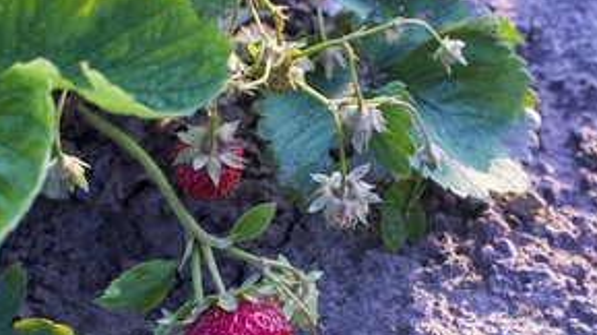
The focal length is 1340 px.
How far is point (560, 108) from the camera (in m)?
0.49
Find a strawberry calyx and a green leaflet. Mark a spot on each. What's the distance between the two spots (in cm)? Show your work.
Strawberry calyx: pixel (211, 149), depth ≈ 39.6 cm
Green leaflet: pixel (474, 110), depth ≈ 45.4 cm
Gap across the image ≈ 8.7 cm
Depth gap = 45.4 - 39.6 = 5.8 cm
Total distance = √(gap across the image² + depth gap²) = √(8.7² + 5.8²) = 10.5 cm
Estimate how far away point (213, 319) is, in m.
0.37
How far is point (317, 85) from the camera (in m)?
0.44
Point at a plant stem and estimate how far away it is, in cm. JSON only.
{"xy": [153, 174], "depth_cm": 40.3}
